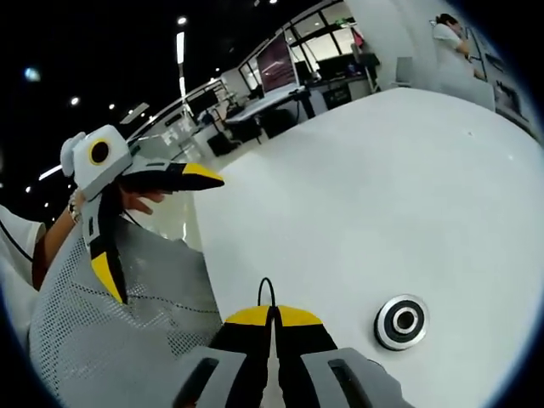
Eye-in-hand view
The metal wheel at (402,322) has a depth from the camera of 8.2 cm.
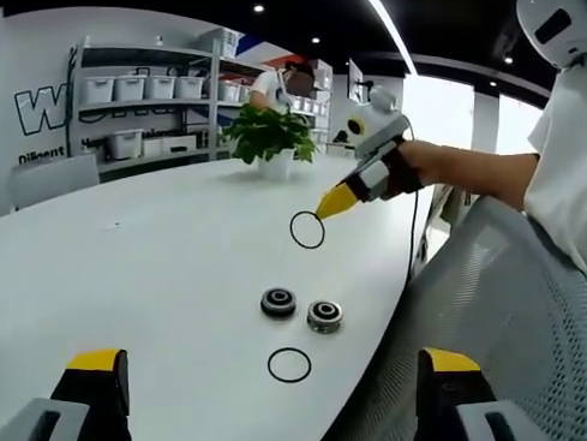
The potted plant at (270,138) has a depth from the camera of 91.9 cm.
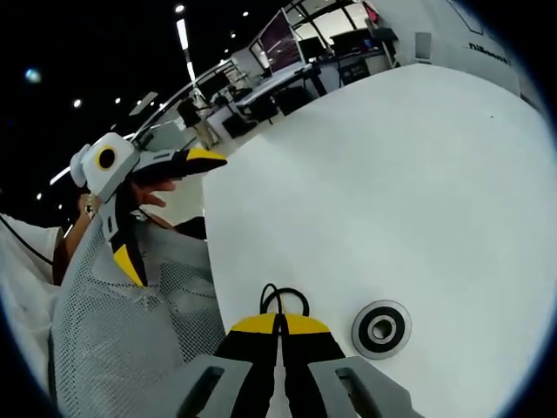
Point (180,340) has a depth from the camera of 15.2 cm.
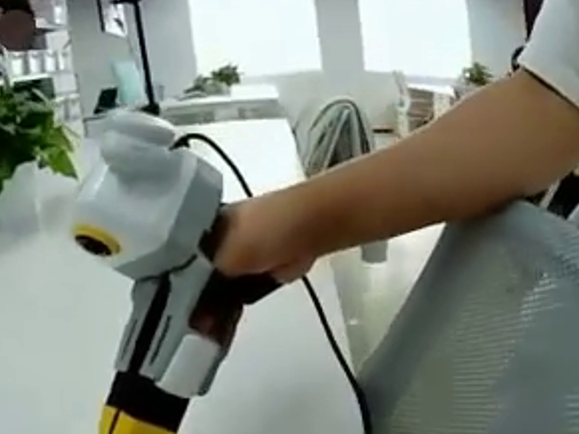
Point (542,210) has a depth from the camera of 24.2 cm.
